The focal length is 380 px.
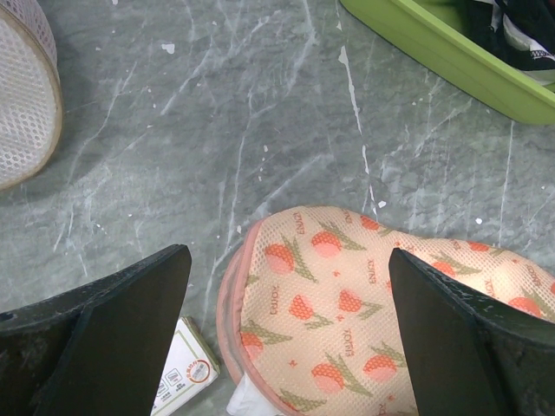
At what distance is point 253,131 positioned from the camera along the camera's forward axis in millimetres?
368

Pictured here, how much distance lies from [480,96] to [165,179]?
0.34m

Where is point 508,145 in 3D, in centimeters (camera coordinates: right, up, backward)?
(26.4, 7.2, -40.8)

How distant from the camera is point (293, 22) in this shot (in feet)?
1.30

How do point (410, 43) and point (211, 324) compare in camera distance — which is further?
point (410, 43)

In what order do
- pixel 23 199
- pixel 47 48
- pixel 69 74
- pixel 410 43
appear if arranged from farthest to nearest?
pixel 410 43 > pixel 69 74 > pixel 23 199 > pixel 47 48

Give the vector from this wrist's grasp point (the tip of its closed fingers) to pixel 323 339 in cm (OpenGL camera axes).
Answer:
(3.2, -8.8, -15.0)

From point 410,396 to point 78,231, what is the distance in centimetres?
31.3

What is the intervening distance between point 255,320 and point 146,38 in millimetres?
286

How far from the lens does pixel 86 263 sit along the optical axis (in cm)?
32.7

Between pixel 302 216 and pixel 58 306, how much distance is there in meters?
0.23

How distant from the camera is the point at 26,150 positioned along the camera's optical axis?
297mm

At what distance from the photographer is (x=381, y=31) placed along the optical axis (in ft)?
1.29

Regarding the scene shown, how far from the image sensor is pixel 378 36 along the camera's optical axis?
0.41m

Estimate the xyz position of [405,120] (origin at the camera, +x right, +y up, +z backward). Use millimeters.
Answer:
(138, 95, -394)

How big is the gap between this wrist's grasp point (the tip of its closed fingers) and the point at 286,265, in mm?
146

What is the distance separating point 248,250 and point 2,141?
19.9 centimetres

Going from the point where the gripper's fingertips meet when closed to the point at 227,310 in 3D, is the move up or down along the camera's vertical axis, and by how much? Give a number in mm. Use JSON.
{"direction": "down", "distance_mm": 65}

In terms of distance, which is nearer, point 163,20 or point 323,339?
point 323,339

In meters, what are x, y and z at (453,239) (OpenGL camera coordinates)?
(0.172, -0.031, -0.354)

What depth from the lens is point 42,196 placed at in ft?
1.09

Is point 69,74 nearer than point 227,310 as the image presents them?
No

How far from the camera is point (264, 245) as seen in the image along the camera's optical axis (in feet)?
0.94

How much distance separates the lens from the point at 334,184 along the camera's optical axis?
370 millimetres

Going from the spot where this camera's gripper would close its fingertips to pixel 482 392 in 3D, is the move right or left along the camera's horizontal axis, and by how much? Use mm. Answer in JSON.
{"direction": "right", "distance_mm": 36}

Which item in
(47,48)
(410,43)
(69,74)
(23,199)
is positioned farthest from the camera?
(410,43)

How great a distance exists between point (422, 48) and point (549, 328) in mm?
371
